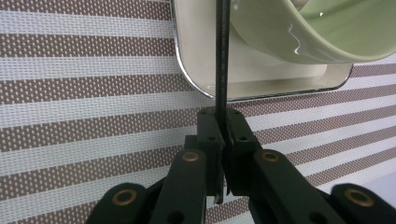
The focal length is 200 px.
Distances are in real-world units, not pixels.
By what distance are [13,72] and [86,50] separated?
0.034 meters

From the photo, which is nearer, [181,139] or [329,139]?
[181,139]

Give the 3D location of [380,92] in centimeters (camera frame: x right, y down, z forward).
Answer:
(19.5, -2.0, 21.4)

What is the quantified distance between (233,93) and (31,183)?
0.119m

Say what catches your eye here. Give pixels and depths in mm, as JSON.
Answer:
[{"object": "thin black chopstick", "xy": [222, 56], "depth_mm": 87}, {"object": "green bowl", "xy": [299, 32], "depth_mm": 83}, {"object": "small white tray", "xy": [205, 70], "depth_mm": 132}]

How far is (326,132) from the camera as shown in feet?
0.593

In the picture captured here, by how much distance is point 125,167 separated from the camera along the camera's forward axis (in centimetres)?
11.6

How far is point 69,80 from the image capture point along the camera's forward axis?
106mm

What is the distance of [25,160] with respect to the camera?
0.098 m

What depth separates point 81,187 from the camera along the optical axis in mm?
107

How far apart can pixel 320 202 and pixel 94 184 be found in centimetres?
10.6

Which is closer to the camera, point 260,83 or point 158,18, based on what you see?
point 158,18

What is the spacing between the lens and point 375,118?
0.210 metres

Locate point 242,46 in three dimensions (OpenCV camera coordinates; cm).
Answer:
(3.2, -4.7, 14.3)

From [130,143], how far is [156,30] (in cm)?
7.0

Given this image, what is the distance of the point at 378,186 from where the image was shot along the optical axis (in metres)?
0.210

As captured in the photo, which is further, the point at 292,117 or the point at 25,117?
the point at 292,117

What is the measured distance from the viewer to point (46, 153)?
0.333 ft
